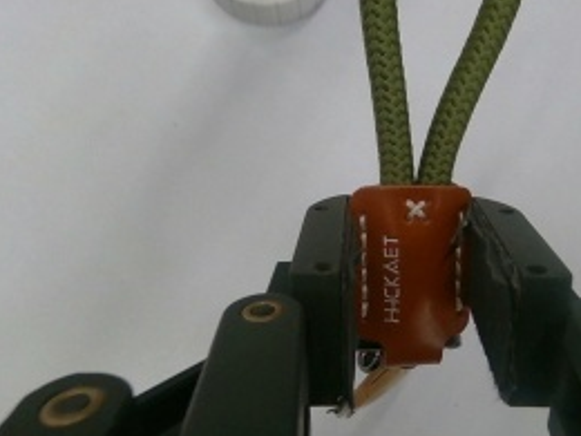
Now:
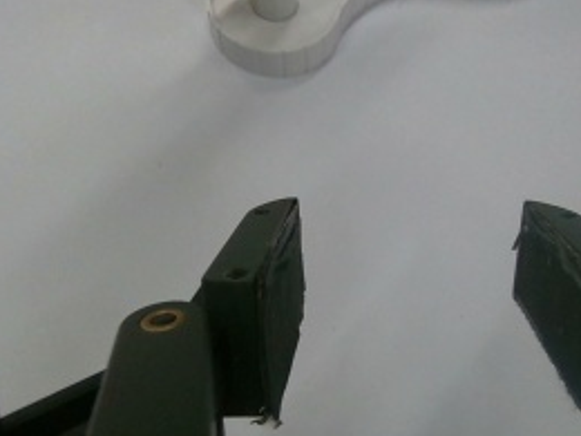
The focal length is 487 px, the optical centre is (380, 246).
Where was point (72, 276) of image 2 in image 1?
[115, 233]
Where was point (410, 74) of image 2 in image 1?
[402, 14]
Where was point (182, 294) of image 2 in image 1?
[210, 242]
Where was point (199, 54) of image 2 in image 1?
[196, 8]
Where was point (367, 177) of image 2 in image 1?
[365, 124]
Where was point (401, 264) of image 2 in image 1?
hidden
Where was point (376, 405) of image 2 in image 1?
hidden
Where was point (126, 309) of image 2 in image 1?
[165, 259]
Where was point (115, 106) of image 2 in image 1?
[125, 69]
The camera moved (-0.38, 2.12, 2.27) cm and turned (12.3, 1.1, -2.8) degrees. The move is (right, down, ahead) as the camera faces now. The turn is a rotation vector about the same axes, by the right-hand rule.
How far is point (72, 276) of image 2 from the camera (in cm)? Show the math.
Same point in image 1: (115, 233)
Lens distortion: small
Corrected for the turn = (115, 233) rotated by (-12.3, -1.1, 2.8) degrees = (97, 325)
Parallax in y = 325 - 276 = 49 px
Pixels from centre = 325 - 246 = 79 px
Depth = (focal length * move down - pixels from centre * move ahead) / parallax = (487 * 2.12 - 79 * 2.27) / 49 = (1032.44 - 179.33) / 49 = 853.11 / 49 = 17.4 cm
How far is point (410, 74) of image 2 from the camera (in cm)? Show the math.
Same point in image 1: (402, 14)
Lens distortion: small
Corrected for the turn = (402, 14) rotated by (-12.3, -1.1, 2.8) degrees = (399, 133)
Parallax in y = 133 - 74 = 59 px
Pixels from centre = 133 - 246 = -113 px
Depth = (focal length * move down - pixels from centre * move ahead) / parallax = (487 * 2.12 - (-113) * 2.27) / 59 = (1032.44 - (-256.51)) / 59 = 1288.95 / 59 = 21.8 cm
